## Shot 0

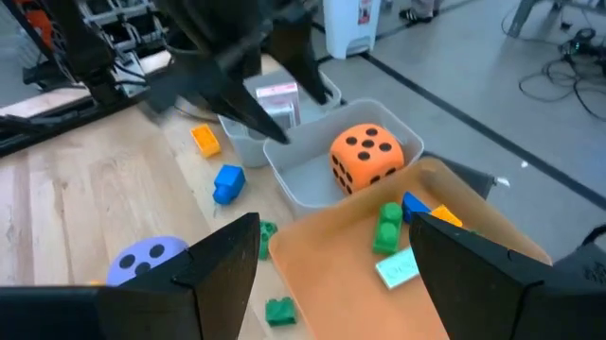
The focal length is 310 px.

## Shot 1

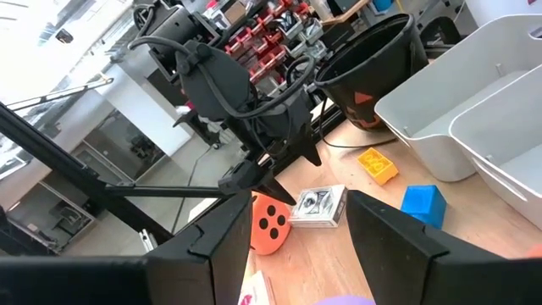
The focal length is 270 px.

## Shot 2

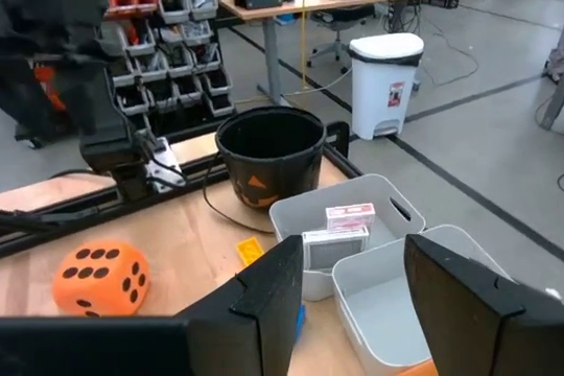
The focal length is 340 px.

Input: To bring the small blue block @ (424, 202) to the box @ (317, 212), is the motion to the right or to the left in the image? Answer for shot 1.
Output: Left.
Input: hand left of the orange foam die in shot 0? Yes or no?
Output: Yes.
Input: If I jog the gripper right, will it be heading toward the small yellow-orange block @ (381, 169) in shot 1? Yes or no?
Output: Yes.
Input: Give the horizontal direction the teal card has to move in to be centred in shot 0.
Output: Left.
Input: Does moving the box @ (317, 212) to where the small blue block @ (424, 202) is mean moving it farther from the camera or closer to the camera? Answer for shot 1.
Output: Closer.
